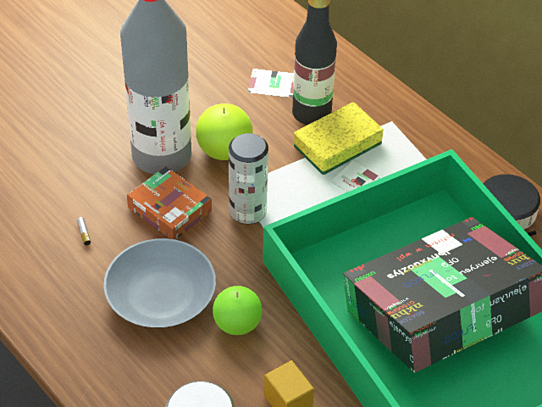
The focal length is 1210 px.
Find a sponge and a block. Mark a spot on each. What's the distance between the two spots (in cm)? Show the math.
Sponge: pixel (338, 138), depth ≈ 176.4 cm
Block: pixel (288, 387), depth ≈ 146.4 cm
Offset in the image plane ≈ 32.6 cm
Depth offset = 176.4 - 146.4 = 30.0 cm
Total distance = sqrt(offset in the image plane^2 + depth offset^2) = sqrt(32.6^2 + 30.0^2) = 44.3 cm
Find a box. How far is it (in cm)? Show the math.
Pixel: (444, 292)
Edge pixels: (367, 328), (524, 254)
Apparent span = sqrt((524 - 367)^2 + (328 - 254)^2) = 174 px
Actual span ≈ 22.0 cm
Depth = focal length * actual span / apparent span = 1210 * 22.0 / 174 = 153.0 cm
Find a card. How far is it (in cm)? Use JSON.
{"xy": [271, 83], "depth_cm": 188.5}
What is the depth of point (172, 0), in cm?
201.3
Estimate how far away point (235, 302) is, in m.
1.536
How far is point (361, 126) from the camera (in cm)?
178.1
